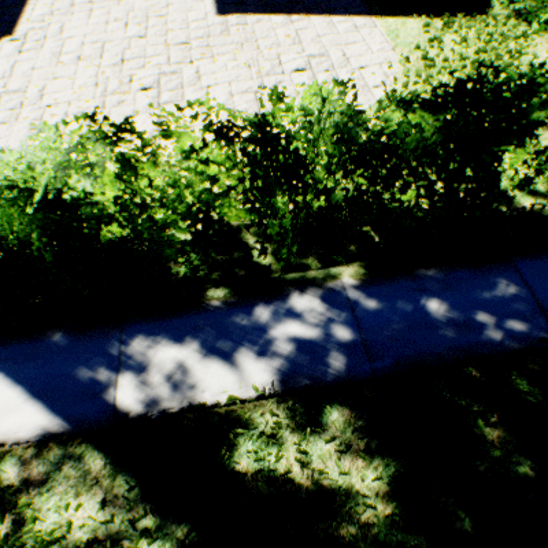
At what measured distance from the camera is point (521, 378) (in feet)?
11.6

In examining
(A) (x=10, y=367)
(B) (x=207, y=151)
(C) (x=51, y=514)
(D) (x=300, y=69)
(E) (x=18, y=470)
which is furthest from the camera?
(D) (x=300, y=69)

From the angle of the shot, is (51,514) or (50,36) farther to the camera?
(50,36)

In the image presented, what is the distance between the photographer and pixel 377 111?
460cm

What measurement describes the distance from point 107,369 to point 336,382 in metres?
2.07

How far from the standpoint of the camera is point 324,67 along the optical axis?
25.7ft

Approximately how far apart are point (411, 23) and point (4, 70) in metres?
7.33

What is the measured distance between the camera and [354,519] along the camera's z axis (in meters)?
2.91

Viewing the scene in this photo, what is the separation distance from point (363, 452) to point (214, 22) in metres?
8.90

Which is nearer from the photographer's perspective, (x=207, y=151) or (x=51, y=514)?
(x=51, y=514)

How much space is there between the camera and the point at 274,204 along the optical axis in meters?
4.29

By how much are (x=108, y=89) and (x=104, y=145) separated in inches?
174

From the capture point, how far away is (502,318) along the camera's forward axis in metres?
3.99

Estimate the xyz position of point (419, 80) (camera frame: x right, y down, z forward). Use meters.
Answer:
(2.37, -3.04, 7.36)

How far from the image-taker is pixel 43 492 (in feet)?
10.8

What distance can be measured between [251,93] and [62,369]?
5216 millimetres

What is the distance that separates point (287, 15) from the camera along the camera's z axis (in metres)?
9.40

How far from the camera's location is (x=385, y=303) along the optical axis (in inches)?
167

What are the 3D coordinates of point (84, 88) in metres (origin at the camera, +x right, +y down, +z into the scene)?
(-3.04, -2.94, 7.91)

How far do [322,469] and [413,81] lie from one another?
6.43 metres

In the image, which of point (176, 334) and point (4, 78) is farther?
point (4, 78)

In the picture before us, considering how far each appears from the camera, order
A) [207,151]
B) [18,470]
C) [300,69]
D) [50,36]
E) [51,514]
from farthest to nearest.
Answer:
[50,36] → [300,69] → [207,151] → [18,470] → [51,514]

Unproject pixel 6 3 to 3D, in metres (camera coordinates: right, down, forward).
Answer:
(-5.65, -5.64, 10.77)
